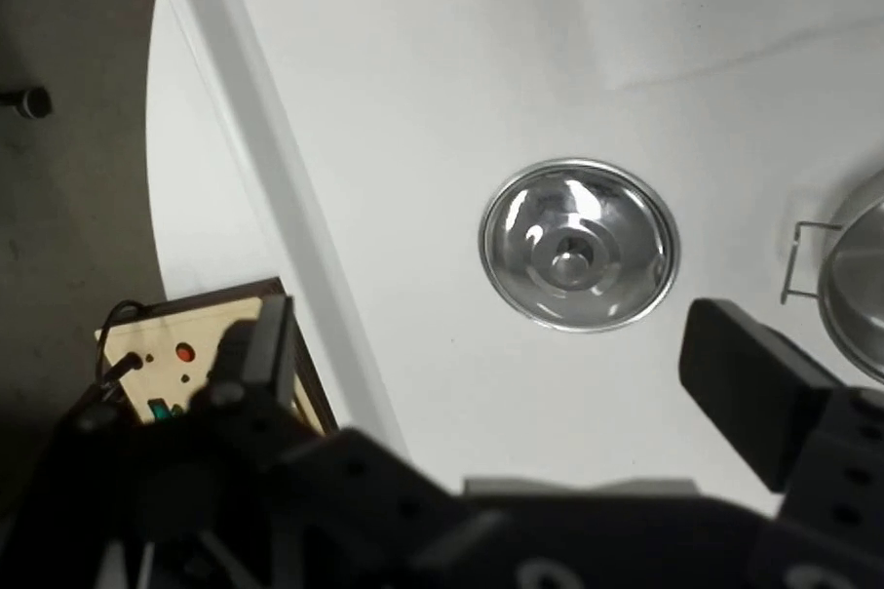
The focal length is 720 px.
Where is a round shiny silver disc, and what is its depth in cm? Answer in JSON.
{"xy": [577, 226], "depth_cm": 34.2}
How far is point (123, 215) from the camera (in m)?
1.451
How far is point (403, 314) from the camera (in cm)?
40.6
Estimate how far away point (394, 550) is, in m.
0.080
